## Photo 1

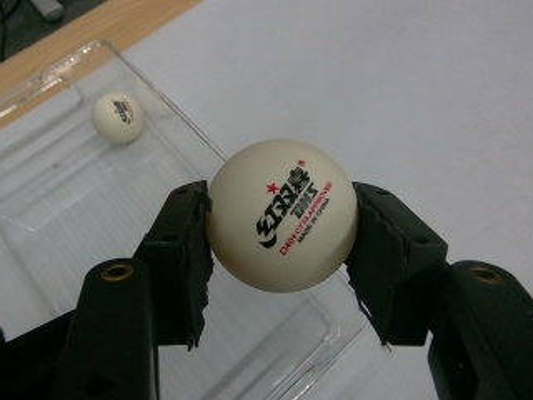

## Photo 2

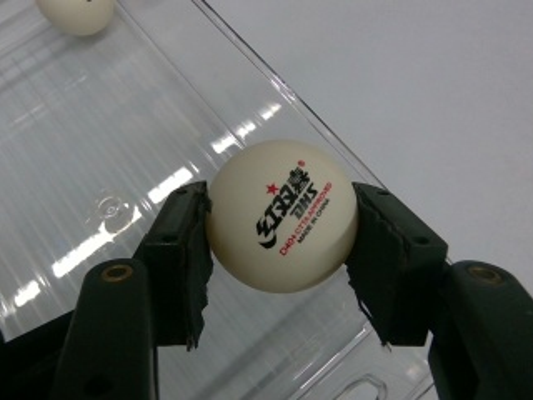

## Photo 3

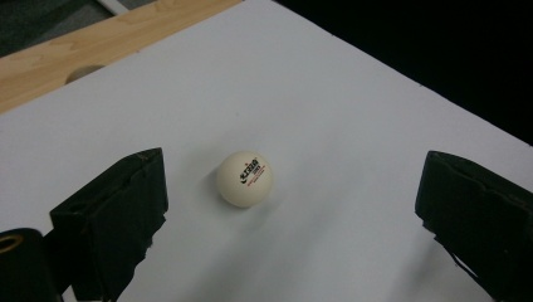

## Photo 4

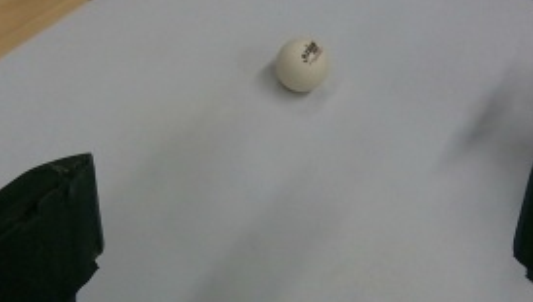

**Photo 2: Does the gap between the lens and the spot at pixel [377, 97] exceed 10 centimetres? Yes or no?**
yes

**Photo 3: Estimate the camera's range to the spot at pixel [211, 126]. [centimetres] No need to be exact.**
The depth is 24 centimetres.

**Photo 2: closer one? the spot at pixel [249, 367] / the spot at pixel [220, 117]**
The spot at pixel [249, 367] is closest.

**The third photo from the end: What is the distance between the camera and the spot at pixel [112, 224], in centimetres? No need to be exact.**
Around 18 centimetres.

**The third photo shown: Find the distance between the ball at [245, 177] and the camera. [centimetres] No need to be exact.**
Its depth is about 18 centimetres.

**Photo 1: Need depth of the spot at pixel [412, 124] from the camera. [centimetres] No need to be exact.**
Its depth is about 32 centimetres.

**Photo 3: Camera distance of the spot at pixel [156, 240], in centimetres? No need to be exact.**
The camera is 18 centimetres from the spot at pixel [156, 240].

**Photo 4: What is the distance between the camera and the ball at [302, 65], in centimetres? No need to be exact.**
30 centimetres or so.

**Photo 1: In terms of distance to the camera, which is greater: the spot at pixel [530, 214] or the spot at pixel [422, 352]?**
Farther: the spot at pixel [530, 214]

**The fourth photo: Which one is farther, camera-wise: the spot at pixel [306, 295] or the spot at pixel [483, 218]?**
My answer is the spot at pixel [483, 218].

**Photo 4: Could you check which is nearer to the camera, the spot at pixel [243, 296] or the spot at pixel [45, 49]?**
The spot at pixel [243, 296] is closest.

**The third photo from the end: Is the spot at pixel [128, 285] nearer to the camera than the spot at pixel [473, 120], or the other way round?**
The spot at pixel [128, 285] sits closer.

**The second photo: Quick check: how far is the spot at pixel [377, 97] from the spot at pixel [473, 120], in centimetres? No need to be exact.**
roughly 6 centimetres

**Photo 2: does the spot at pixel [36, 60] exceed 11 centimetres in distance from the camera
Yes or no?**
yes

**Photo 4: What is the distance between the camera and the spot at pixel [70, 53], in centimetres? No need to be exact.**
About 33 centimetres from the camera.

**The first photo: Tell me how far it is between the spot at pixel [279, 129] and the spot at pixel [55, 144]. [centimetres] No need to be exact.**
19 centimetres

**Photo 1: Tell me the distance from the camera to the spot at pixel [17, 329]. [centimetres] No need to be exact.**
24 centimetres from the camera.

